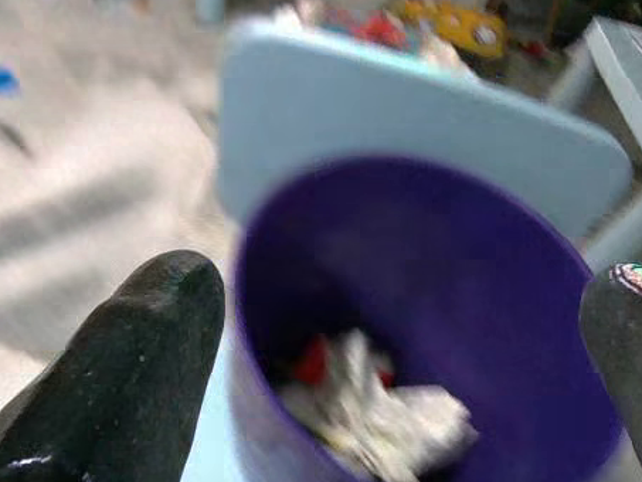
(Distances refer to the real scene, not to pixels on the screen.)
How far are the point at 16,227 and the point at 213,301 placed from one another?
42.15 inches

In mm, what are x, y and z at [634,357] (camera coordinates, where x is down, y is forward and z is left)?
(18, 82, -47)

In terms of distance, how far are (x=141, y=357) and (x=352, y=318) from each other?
52.5 cm

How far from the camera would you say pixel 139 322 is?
7.3cm

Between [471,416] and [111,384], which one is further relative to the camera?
[471,416]

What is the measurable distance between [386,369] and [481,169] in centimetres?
23.4

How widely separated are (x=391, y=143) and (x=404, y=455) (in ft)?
0.921

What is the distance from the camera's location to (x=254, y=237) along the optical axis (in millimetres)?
388

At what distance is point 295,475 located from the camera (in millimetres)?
348

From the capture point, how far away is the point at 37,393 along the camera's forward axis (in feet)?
0.215

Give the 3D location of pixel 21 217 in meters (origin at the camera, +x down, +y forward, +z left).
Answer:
(-0.041, 1.059, 0.528)

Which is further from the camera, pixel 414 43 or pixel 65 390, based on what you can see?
pixel 414 43

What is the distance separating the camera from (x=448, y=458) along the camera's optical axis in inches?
20.52

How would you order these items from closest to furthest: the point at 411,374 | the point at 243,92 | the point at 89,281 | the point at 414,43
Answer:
the point at 243,92 < the point at 411,374 < the point at 89,281 < the point at 414,43

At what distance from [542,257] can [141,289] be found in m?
0.435

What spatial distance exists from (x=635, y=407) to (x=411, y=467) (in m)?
0.462

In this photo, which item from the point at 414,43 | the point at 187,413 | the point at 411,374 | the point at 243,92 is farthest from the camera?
the point at 414,43

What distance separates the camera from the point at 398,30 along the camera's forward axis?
1.419 meters

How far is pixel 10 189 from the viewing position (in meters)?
1.093

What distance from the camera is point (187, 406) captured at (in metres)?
0.087

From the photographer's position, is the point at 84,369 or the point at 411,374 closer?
the point at 84,369

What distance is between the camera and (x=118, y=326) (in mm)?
72

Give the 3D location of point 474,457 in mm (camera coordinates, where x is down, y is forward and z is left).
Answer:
(193, 503, -136)
